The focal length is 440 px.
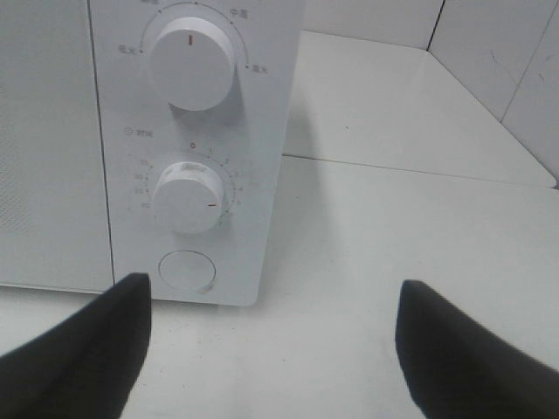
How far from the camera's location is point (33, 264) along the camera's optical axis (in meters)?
0.27

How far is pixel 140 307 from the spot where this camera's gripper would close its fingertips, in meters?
0.04

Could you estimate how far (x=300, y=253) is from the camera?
0.38m

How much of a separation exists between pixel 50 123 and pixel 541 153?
624mm

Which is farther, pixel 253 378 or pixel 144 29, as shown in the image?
pixel 253 378

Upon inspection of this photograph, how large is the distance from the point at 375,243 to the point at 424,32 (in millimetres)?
774

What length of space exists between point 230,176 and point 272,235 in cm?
16.0

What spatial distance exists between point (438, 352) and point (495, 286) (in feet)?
1.07

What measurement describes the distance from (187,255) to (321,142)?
1.071ft

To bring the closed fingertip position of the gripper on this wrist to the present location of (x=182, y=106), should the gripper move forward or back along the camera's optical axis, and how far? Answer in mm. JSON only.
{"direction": "forward", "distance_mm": 80}

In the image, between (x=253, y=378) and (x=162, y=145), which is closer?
(x=162, y=145)

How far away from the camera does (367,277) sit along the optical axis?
0.36 metres

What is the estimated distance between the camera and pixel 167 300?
31.5 cm

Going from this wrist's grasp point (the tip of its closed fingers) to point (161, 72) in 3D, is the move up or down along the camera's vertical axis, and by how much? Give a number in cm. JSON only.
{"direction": "up", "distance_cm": 8.4}

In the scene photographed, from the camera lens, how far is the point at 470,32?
837mm

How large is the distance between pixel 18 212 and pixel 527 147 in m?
0.65

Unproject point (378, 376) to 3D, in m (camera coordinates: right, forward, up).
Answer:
(0.065, 0.288, -0.120)

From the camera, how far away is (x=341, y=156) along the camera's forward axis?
538 mm

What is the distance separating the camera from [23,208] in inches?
9.76

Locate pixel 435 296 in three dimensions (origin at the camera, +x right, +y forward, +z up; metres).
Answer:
(0.038, 0.106, -0.025)

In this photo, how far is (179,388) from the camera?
0.26 meters

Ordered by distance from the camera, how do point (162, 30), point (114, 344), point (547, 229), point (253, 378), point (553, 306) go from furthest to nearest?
point (547, 229), point (553, 306), point (253, 378), point (162, 30), point (114, 344)

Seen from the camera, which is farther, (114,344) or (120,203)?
(120,203)

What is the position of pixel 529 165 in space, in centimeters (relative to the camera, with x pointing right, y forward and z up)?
(34.1, 60.0, 3.8)

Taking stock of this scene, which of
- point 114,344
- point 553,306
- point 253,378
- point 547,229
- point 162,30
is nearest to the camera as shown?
point 114,344

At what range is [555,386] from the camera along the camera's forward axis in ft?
0.24

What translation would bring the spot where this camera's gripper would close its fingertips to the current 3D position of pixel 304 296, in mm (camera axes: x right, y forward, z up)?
(19, 217, -48)
